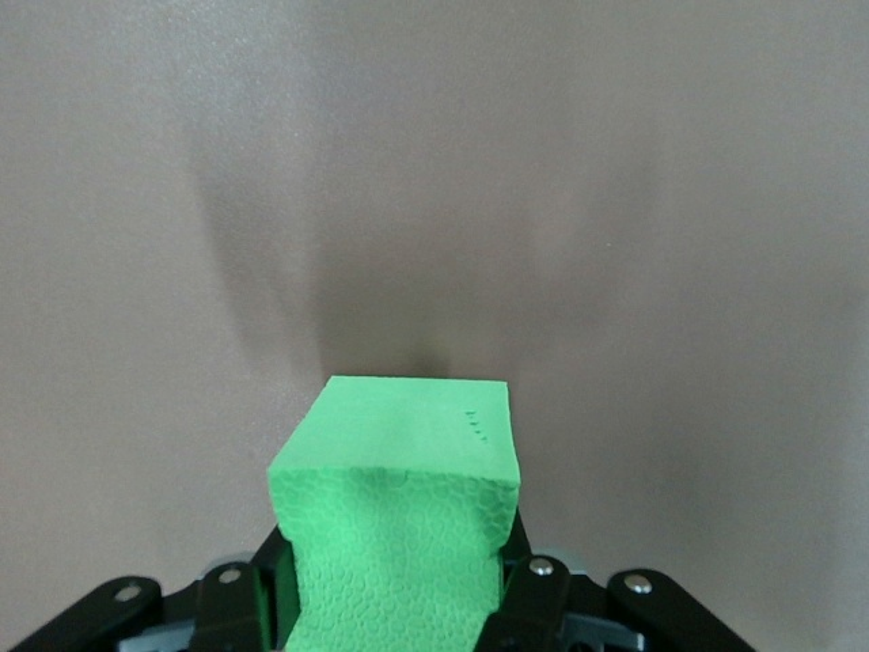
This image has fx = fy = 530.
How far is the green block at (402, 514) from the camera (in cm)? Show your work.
Physical size ≈ 5.6 cm
Edge pixels: (276, 514), (513, 514)
Size in the image = 513 - 276 = 237 px
Distance from the camera = focal length * physical size / size in the image = 530 * 5.6 / 237 = 12.5 cm
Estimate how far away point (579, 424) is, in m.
0.195
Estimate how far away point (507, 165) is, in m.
0.168
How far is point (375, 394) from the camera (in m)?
0.161
